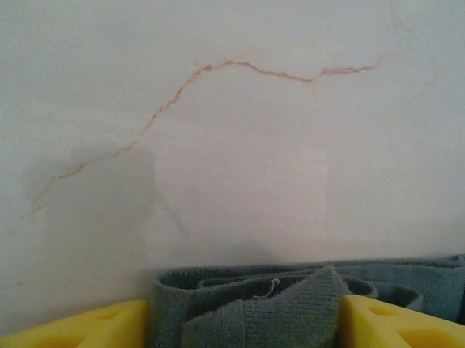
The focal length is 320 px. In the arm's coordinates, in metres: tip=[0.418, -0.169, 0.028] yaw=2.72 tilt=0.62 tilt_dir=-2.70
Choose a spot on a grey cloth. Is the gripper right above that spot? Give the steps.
Grey cloth: at (250, 327)
Where the gripper would land: (243, 312)
Error right in the picture ≈ -0.005 m (measured parallel to the ground, though from here the point appears right of the landing spot)
Error up in the picture ≈ 0.002 m
Picture right, in the arm's axes = (cos(yaw), sin(yaw)) = (cos(2.72), sin(2.72)) = (-0.912, 0.409)
Picture up, in the arm's axes = (-sin(yaw), cos(yaw)) = (-0.409, -0.912)
Move = error right × picture right + error up × picture up = -0.005 × (-0.912, 0.409) + 0.002 × (-0.409, -0.912) = (0.004, -0.004) m
Goal = tip + move = (0.418, -0.169) + (0.004, -0.004) = (0.422, -0.173) m
Distance to move = √(0.004² + (-0.004)²) = 0.006 m
Lined up (within 0.02 m)? 0.006 < 0.02, so yes
